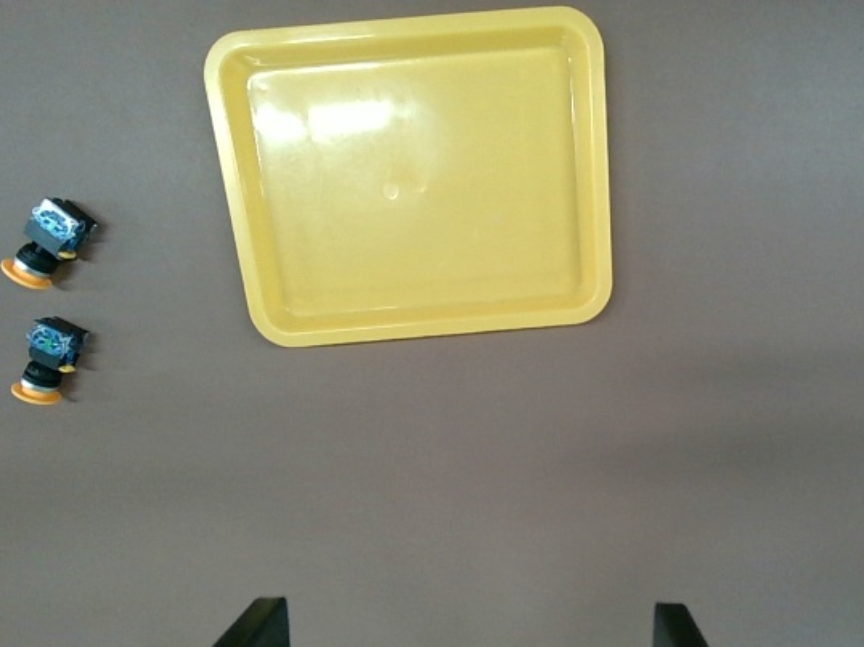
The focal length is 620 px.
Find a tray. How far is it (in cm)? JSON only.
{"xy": [415, 161], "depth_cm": 56.4}
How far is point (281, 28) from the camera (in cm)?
51.5
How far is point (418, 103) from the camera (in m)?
0.55
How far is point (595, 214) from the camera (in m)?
0.56
